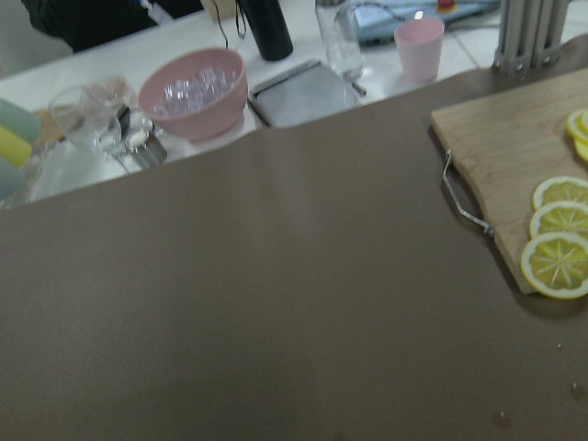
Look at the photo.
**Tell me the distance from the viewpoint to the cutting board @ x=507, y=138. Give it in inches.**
That's 17.5 in.

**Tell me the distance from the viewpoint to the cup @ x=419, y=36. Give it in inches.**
That's 26.7 in.

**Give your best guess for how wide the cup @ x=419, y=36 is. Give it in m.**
My estimate is 0.066 m.

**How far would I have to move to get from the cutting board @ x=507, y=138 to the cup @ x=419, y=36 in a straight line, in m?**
About 0.313 m, straight-line.

